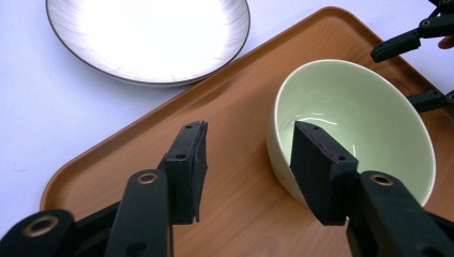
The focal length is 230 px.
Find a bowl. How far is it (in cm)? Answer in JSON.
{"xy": [157, 43], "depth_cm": 23.0}
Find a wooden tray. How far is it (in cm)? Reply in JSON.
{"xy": [256, 223], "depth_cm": 18.8}
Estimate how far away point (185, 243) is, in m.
0.172
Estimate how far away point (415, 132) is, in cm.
17.8
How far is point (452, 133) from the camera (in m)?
0.267
